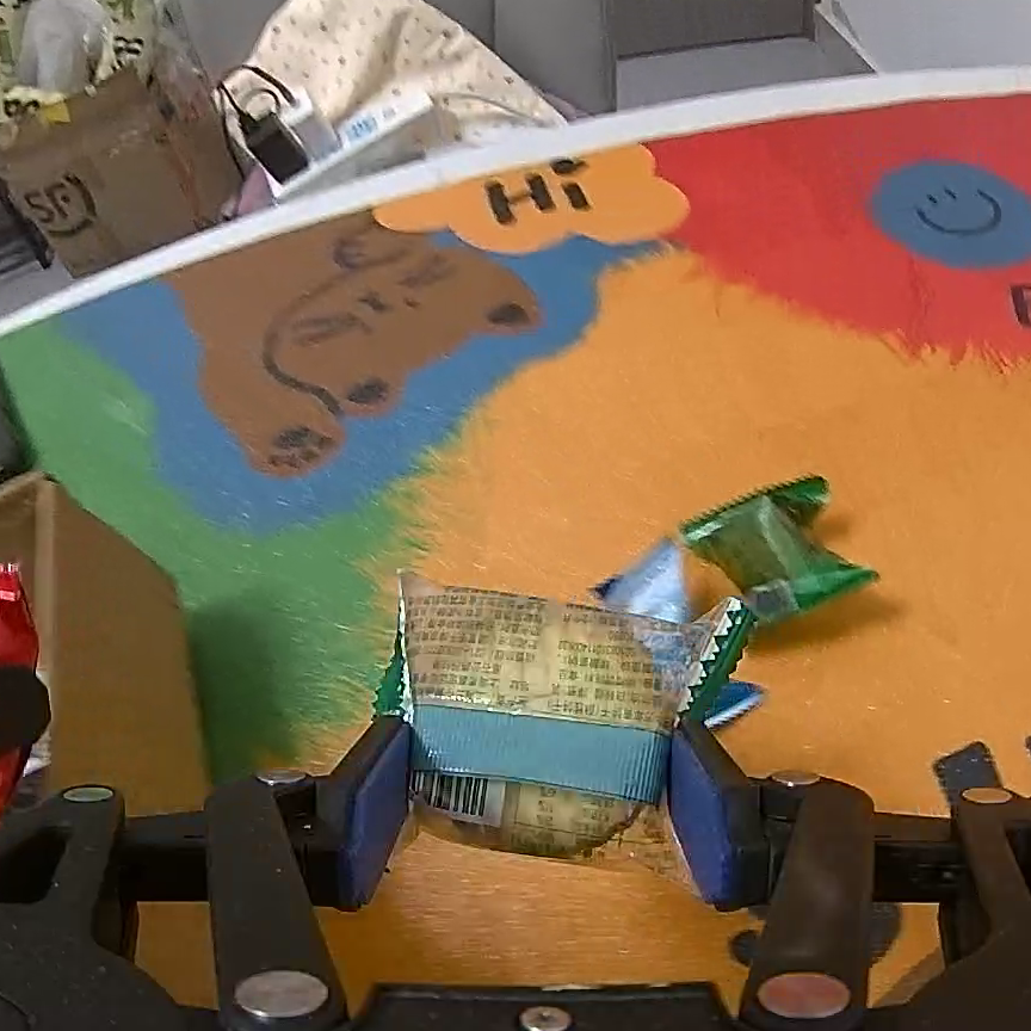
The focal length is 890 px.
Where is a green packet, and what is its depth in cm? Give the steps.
Location: (760, 541)
Endpoints: (750, 494), (803, 612)
Size in pixels = √((803 - 750)² + (612 - 494)²) = 129 px
Actual size ≈ 4.4 cm
Depth = focal length × actual size / size in pixels = 890 × 4.4 / 129 = 30.4 cm
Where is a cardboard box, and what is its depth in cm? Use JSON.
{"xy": [131, 170], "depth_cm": 153.2}
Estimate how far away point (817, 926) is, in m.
0.07
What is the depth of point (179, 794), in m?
0.25
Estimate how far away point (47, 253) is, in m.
1.79
